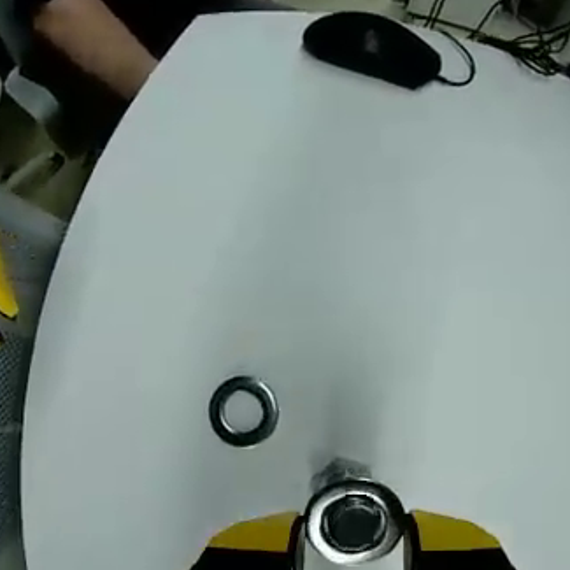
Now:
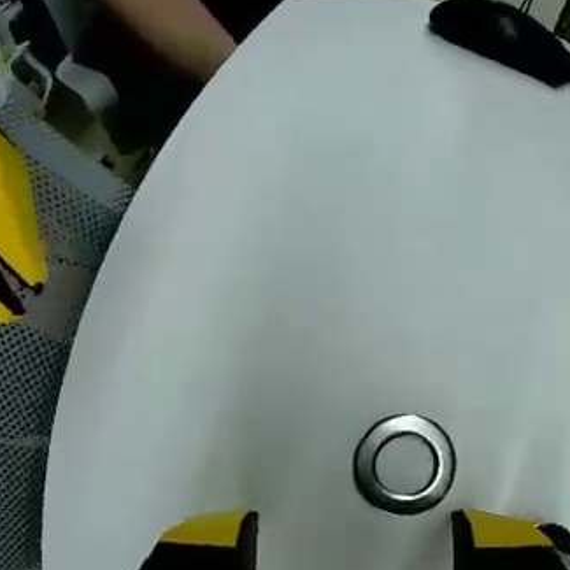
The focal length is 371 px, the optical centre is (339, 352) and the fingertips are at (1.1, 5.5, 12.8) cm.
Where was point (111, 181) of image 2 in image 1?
[52, 219]
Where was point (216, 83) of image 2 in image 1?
[128, 120]
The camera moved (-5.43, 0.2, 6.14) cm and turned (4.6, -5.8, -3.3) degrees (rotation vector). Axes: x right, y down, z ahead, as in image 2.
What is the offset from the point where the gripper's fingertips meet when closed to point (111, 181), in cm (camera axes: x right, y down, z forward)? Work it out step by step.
Same point in image 1: (52, 219)
Lens distortion: too large to triangulate
Estimated depth ≈ 15.3 cm
Right of the camera ≈ -12.0 cm
Down from the camera ≈ -9.0 cm
Offset = (right, down, depth) − fingertips = (-12.0, -9.0, 15.3) − (1.1, 5.5, 12.8) = (-13.1, -14.5, 2.5) cm
Would closing now pinch that exact spot? no
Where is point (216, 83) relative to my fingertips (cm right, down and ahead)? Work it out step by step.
Same point in image 1: (128, 120)
Lens distortion: too large to triangulate
Estimated depth ≈ 18.1 cm
Right of the camera ≈ -7.9 cm
Down from the camera ≈ -17.2 cm
Offset = (right, down, depth) − fingertips = (-7.9, -17.2, 18.1) − (1.1, 5.5, 12.8) = (-9.0, -22.7, 5.3) cm
Would closing now pinch that exact spot? no
